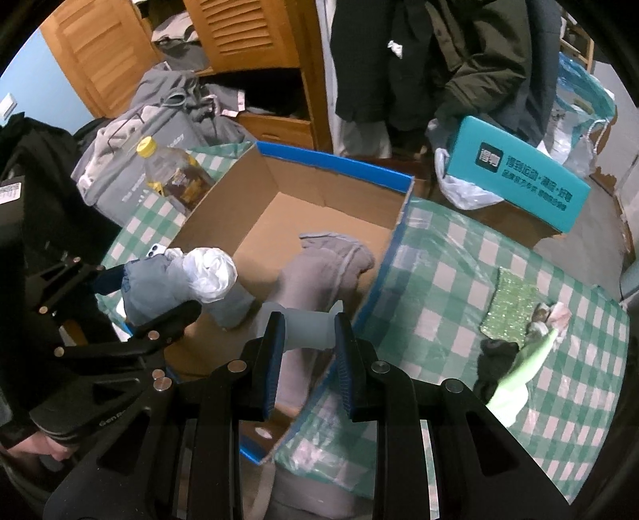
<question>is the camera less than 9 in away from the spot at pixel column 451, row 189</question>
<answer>no</answer>
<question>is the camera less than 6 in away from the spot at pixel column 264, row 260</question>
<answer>no</answer>
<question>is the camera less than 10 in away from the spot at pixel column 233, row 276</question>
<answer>yes</answer>
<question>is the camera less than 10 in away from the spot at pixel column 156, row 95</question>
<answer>no</answer>
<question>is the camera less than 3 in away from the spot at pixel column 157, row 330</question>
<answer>no</answer>
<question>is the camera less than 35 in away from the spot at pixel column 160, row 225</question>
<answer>yes</answer>
